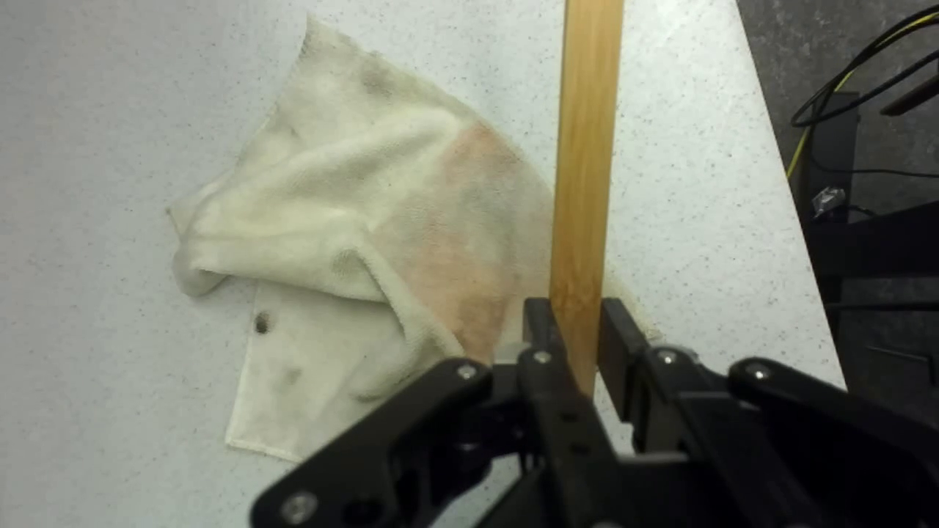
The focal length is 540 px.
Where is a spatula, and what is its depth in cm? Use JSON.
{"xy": [587, 146], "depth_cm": 15.4}
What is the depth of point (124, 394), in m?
0.383
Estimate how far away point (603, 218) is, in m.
0.159
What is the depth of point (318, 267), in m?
0.306
